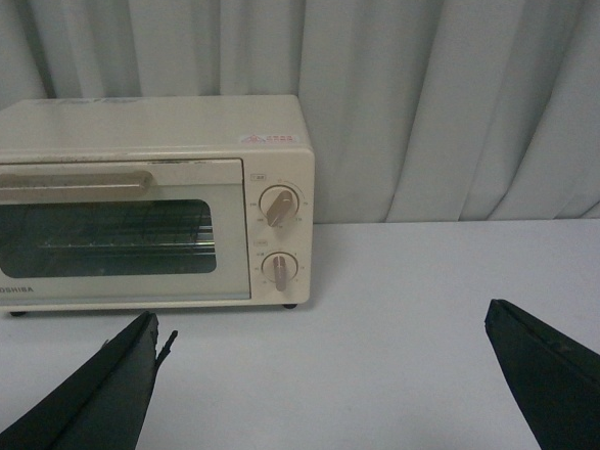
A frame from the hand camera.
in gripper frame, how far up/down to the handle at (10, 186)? Down: 7.3cm
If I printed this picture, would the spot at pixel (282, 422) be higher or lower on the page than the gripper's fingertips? Lower
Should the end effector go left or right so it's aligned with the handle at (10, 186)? Left
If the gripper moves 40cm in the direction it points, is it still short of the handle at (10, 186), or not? No
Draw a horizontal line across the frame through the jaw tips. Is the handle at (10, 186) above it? Yes
